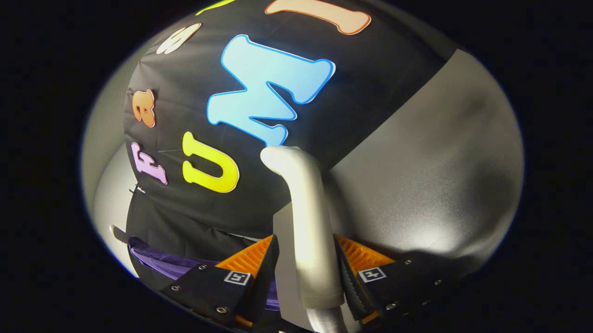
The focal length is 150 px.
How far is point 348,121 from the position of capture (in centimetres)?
39.2

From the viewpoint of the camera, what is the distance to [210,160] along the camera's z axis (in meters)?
0.529

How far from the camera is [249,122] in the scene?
1.358 feet

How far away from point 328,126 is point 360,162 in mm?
260

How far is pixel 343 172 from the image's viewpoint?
0.692ft

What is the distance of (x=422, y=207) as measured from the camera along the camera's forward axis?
0.324ft

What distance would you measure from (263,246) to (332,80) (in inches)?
16.03

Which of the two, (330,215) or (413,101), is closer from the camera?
(413,101)

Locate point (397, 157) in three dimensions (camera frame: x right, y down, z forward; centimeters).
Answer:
(10.4, -1.8, 14.0)

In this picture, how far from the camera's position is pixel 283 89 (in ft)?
1.106

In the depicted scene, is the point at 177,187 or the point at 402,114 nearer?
the point at 402,114

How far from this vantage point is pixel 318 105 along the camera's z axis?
14.37 inches

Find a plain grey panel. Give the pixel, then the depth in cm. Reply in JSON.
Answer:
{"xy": [431, 185], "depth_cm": 9.7}

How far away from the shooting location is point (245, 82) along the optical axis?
31.9cm

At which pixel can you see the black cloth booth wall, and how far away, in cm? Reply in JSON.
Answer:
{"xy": [194, 222], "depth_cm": 86.0}

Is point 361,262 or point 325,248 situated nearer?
point 361,262

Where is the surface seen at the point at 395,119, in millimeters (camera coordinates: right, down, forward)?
(119, -77, 153)

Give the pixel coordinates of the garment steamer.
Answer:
(308,218)

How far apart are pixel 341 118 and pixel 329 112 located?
0.040 meters

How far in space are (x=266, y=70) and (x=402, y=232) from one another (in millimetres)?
445
